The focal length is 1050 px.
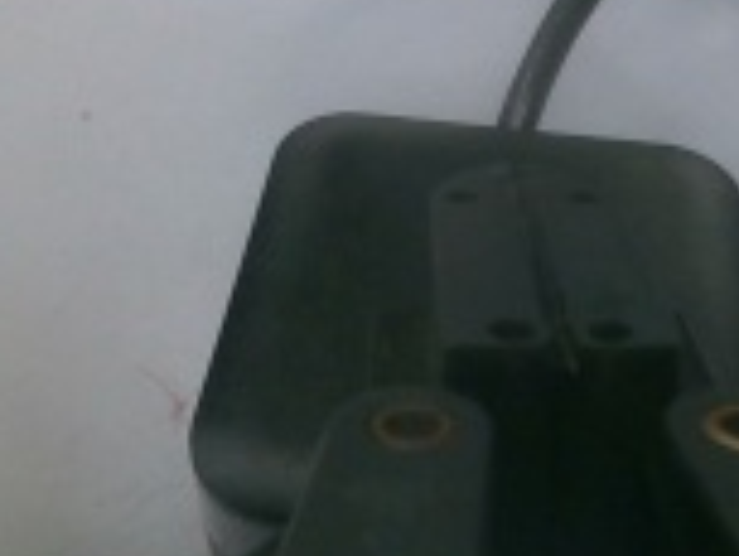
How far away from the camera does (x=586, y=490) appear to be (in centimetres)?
8.2

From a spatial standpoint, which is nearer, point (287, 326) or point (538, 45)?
point (287, 326)

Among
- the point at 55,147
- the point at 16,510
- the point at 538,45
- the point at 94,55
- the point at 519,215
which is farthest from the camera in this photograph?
the point at 94,55

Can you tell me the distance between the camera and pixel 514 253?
95 millimetres

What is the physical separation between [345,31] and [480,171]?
0.141 m

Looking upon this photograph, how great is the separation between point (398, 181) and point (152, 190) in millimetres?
95

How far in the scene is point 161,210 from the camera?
206 millimetres

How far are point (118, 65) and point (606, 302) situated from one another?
0.175 meters

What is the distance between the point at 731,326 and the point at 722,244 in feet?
0.071

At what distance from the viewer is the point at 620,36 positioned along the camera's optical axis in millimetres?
248

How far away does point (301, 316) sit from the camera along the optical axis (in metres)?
0.107

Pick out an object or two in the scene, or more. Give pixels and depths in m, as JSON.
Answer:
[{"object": "box", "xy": [350, 273], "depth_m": 0.110}]

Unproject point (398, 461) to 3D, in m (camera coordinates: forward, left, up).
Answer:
(0.070, -0.002, -0.012)

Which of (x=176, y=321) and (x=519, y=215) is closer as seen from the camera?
(x=519, y=215)

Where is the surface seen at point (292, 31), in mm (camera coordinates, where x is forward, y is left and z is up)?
(246, 18, 59)

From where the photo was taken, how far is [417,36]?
0.808 ft

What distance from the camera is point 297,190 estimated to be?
128mm

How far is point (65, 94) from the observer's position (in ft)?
0.749
